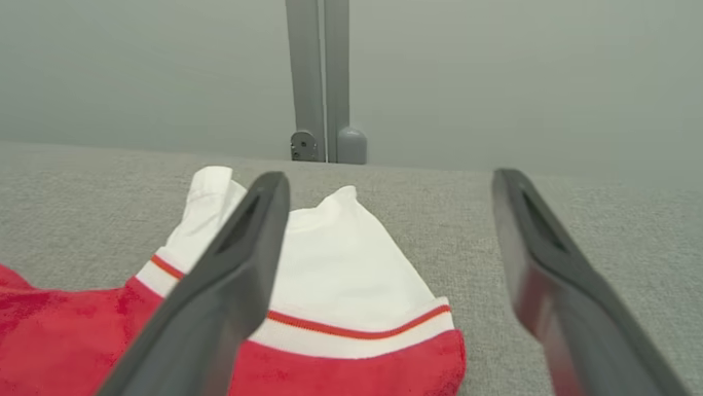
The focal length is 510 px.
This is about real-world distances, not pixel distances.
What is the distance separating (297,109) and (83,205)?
14.68 inches

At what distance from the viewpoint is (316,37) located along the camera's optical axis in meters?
0.610

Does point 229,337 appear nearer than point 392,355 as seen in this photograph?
Yes

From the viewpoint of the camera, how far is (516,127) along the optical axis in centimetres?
64.2

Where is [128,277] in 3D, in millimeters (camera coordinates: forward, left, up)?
(277, 117, -41)

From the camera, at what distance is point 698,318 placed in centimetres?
26.2

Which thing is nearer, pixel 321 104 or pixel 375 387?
pixel 375 387

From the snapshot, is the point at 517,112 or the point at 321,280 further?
the point at 517,112

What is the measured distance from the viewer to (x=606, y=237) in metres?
0.318

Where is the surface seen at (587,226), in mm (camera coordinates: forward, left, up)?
(327, -154, -19)

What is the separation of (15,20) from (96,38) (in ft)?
0.365

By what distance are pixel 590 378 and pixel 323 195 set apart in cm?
29.1

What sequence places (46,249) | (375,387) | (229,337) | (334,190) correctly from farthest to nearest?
(334,190) → (46,249) → (375,387) → (229,337)

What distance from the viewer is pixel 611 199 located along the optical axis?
0.362 metres

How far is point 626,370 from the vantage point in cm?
6.6

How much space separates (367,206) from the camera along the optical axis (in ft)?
1.117

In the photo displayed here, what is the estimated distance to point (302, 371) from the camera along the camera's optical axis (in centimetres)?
21.9

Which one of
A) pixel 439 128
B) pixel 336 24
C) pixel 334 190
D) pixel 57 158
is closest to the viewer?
pixel 334 190

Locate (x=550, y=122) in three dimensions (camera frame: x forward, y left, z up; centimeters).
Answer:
(63.2, -25.5, 9.6)

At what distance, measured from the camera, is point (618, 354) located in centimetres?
6.8

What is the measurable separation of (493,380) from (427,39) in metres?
0.454

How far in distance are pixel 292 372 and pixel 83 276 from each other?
0.135 meters

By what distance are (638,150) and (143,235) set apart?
0.597m
